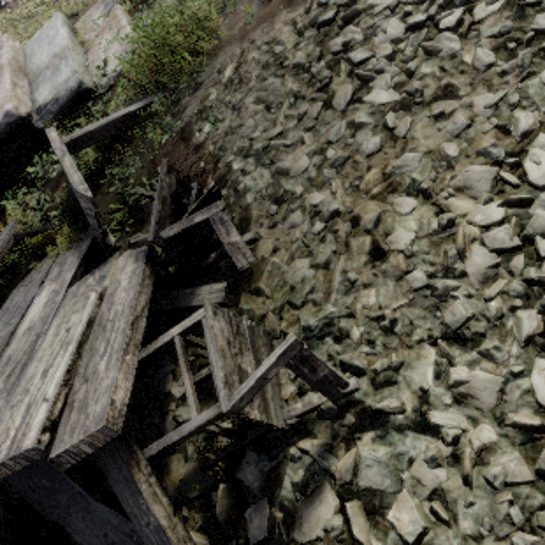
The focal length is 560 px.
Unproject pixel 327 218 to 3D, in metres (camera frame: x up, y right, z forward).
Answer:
(0.36, 0.37, 3.62)

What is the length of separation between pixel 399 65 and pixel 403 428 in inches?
96.3

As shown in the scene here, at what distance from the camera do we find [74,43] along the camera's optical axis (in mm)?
7402

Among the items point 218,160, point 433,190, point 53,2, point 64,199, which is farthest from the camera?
point 53,2

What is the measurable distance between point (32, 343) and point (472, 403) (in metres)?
2.79

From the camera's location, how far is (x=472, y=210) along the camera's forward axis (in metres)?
3.02

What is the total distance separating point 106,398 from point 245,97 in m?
2.85

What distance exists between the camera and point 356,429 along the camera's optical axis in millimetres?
2967

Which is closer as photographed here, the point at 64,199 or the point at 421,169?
the point at 421,169

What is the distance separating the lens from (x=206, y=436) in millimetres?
3564

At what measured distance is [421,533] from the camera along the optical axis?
2.54 m

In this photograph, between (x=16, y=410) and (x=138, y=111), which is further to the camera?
(x=138, y=111)

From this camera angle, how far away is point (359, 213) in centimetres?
350

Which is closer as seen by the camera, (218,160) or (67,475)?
(67,475)

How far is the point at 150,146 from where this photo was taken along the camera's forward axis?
5.37 m

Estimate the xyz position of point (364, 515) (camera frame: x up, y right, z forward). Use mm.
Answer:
(-1130, 451, 2768)

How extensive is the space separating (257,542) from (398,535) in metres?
0.77

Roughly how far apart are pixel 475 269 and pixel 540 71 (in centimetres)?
130

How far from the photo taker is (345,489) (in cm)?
289

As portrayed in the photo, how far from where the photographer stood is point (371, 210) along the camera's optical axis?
136 inches

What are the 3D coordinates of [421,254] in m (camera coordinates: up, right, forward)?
(0.12, 0.85, 3.11)

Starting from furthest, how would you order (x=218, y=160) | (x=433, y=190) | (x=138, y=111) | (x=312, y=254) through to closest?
(x=138, y=111)
(x=218, y=160)
(x=312, y=254)
(x=433, y=190)

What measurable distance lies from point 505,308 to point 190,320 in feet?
5.47
